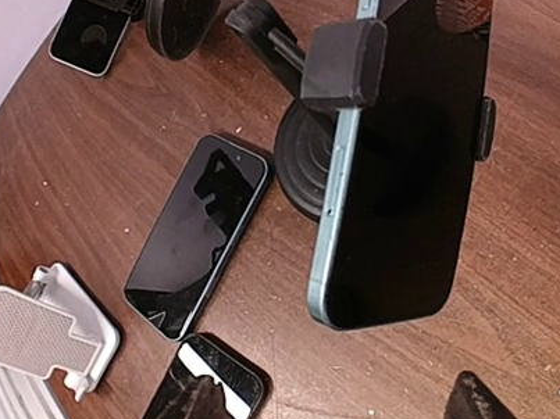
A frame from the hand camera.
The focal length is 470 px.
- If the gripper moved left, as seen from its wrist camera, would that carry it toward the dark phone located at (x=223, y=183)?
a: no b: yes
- b
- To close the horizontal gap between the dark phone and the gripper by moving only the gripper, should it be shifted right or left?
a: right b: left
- b
